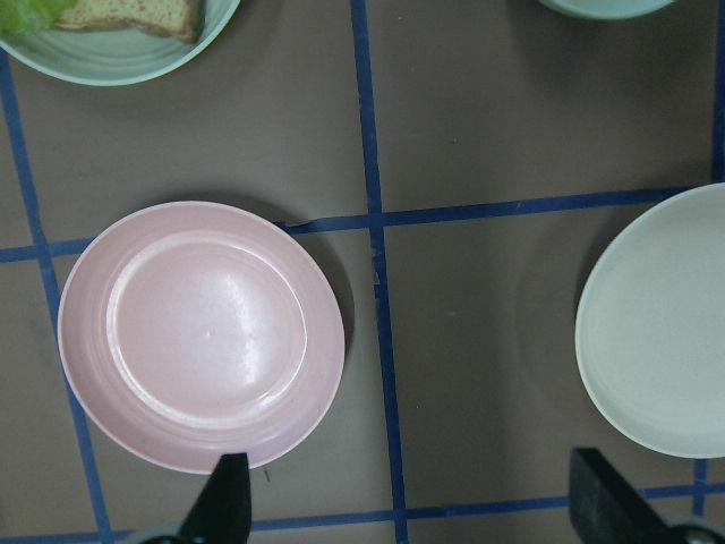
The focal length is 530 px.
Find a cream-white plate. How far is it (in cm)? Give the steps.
Pixel: (664, 322)
Endpoints: (649, 210), (649, 448)
Span in pixels = 448 - 210 = 238 px
Actual span ≈ 17.5 cm
Depth = focal length · actual span / span in pixels = 530 · 17.5 / 238 = 39.0 cm
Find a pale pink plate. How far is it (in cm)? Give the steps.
Pixel: (205, 333)
Endpoints: (61, 353), (341, 320)
Span in pixels = √((341 - 61)² + (353 - 320)²) = 282 px
Actual span ≈ 20.1 cm
Depth = focal length · actual span / span in pixels = 530 · 20.1 / 282 = 37.8 cm
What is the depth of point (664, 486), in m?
0.423
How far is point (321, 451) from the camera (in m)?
0.417
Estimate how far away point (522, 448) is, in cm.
41.5
